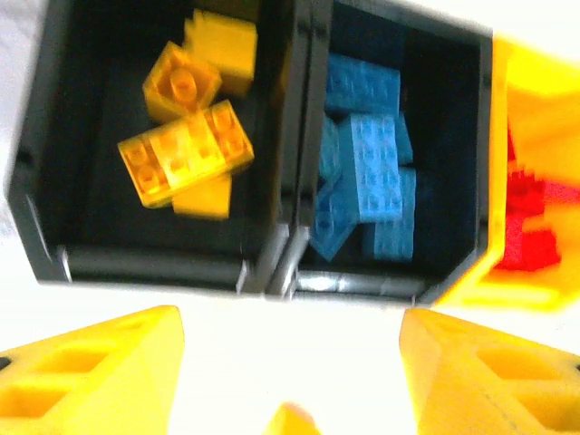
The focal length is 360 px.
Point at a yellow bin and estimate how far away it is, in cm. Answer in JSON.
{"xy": [535, 86], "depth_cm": 27.1}
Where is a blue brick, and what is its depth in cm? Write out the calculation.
Position in the image: (367, 147)
Edges: (364, 115), (375, 221)
Size in the image = √((375 - 364)² + (221 - 115)²) = 107 px
True size ≈ 6.9 cm
Depth = focal length × true size / size in the image = 360 × 6.9 / 107 = 23.2 cm
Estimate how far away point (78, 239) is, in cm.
20.5
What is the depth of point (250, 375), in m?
0.238
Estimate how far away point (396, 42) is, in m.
0.233
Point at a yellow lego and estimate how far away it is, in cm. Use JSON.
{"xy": [182, 85], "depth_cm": 20.2}
